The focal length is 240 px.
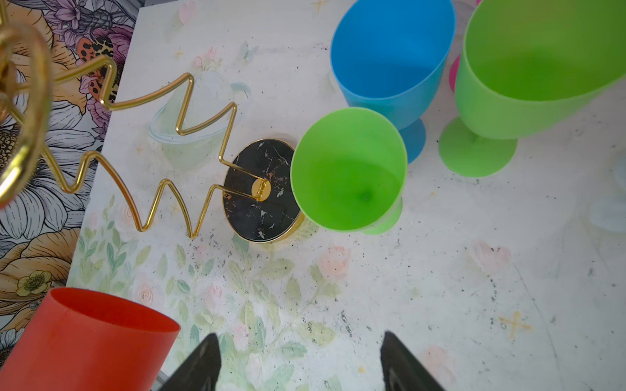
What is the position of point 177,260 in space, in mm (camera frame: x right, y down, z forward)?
(-259, 117, 428)

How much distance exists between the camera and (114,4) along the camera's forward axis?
2.004 feet

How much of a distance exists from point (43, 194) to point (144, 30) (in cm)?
44.6

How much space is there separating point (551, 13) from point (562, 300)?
238 millimetres

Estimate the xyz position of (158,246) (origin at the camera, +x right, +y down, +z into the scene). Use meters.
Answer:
(-0.311, 0.097, 0.452)

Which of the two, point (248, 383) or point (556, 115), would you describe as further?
point (248, 383)

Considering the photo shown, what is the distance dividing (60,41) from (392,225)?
80.1 centimetres

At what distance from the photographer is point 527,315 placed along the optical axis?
0.248m

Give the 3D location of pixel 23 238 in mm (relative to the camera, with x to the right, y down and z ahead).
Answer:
(-675, 92, 505)

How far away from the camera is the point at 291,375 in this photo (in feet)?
1.042

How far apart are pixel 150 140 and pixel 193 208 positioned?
20.5 centimetres

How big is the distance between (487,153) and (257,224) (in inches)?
12.05

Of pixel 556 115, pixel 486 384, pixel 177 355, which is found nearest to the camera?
pixel 556 115

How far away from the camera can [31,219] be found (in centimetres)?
51.4

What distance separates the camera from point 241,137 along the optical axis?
422mm

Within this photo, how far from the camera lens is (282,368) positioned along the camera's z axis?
1.064ft

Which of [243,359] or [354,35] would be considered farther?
[243,359]

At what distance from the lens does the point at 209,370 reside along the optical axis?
75 millimetres

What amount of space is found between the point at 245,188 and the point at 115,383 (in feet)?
0.909

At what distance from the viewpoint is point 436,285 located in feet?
0.917

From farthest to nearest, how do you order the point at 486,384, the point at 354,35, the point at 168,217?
the point at 168,217 → the point at 486,384 → the point at 354,35

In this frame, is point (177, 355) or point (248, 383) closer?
point (248, 383)

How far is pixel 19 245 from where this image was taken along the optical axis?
50.0 cm
